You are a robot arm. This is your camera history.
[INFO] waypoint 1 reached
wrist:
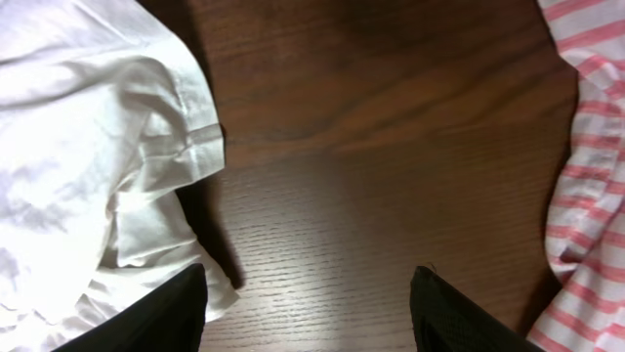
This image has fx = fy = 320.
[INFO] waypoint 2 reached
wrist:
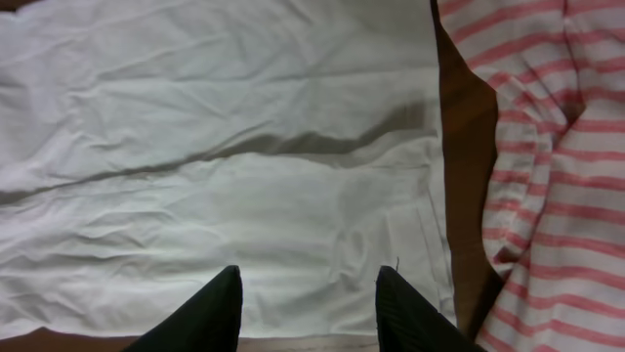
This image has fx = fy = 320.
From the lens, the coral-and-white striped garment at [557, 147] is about 211 millimetres away.
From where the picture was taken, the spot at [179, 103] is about 262 millimetres away.
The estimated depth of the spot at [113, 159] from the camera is 279 millimetres.
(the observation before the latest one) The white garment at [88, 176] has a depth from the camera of 233 millimetres.
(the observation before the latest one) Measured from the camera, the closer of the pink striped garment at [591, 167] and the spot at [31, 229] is the pink striped garment at [591, 167].
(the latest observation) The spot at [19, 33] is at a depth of 274 millimetres.
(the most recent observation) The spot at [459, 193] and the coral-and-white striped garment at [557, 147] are 68 millimetres apart.
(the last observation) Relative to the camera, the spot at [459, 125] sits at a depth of 234 millimetres.
